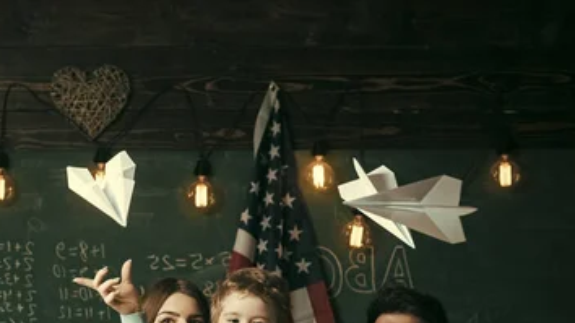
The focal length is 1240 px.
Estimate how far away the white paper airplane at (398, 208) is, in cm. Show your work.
Edge pixels: (337, 187), (473, 212)
Physical size ≈ 29.2 cm
Apparent size = sqrt((473 - 337)^2 + (212 - 187)^2) = 138 px
Distance from the camera = focal length * physical size / apparent size = 1240 * 29.2 / 138 = 262.4 cm
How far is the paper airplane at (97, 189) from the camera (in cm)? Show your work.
Edge pixels: (122, 150), (122, 226)
Physical size ≈ 16.1 cm
Apparent size = 226 - 150 = 76 px
Distance from the camera = focal length * physical size / apparent size = 1240 * 16.1 / 76 = 262.7 cm
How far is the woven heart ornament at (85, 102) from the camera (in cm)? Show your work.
Edge pixels: (50, 95), (130, 95)
Physical size ≈ 30.0 cm
Apparent size = 130 - 50 = 80 px
Distance from the camera = focal length * physical size / apparent size = 1240 * 30.0 / 80 = 465.0 cm
